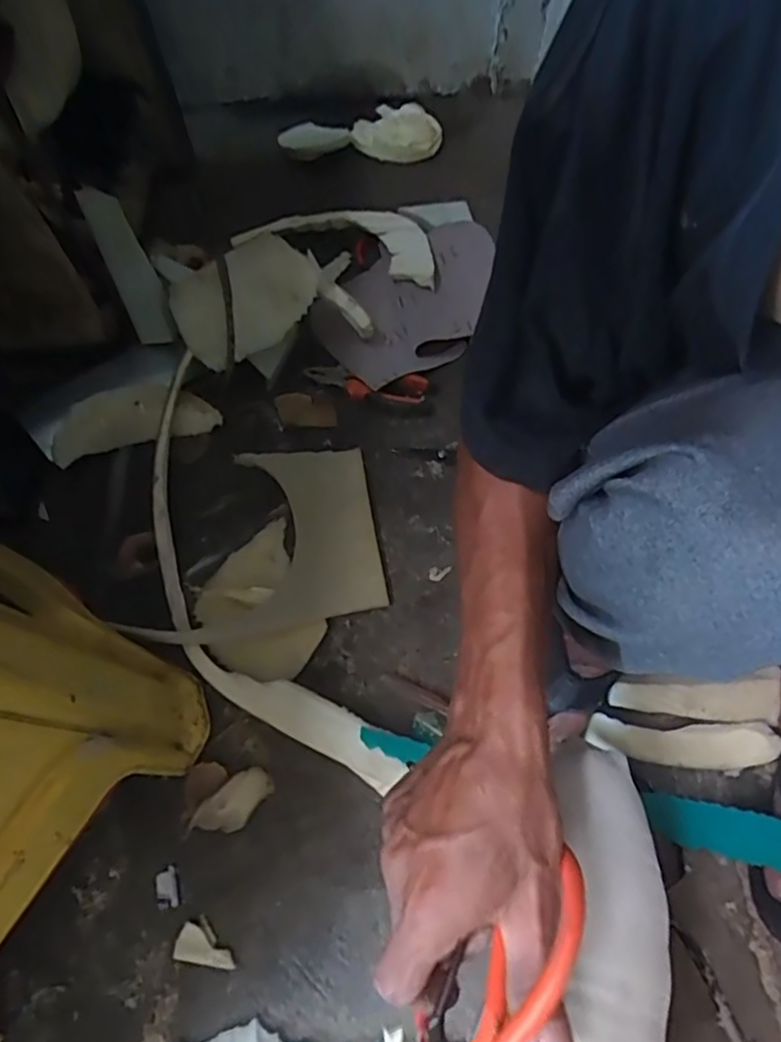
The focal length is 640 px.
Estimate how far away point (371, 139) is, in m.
1.056
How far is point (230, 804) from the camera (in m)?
0.558
